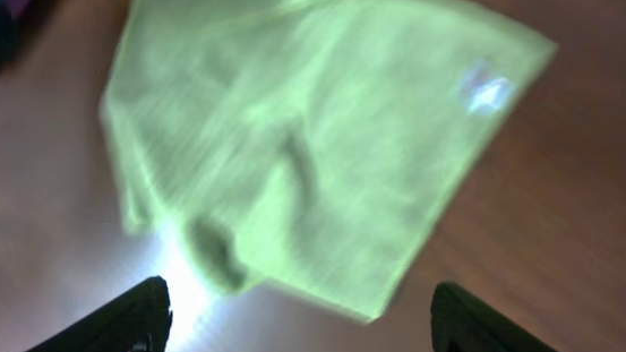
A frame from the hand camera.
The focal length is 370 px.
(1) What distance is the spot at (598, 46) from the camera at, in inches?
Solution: 10.2 in, roughly.
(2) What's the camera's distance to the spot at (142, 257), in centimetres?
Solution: It's about 31.1 cm away.
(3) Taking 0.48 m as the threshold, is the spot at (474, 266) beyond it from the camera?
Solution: No.
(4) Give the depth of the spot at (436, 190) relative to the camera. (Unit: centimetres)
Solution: I'd say 27.7 cm.
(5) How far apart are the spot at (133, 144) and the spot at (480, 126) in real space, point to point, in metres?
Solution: Around 0.279 m.
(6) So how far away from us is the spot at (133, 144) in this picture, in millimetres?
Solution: Close to 308 mm.
